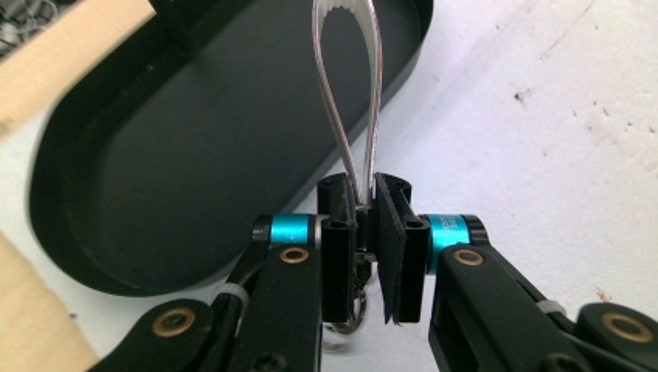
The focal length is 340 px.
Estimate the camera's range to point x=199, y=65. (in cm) 24.3 cm
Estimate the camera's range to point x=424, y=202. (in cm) 21.5 cm
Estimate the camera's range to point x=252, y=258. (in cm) 7.9 cm
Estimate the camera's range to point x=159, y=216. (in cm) 21.5 cm
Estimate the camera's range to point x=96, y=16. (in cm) 28.4 cm
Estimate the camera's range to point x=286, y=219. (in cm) 8.8 cm
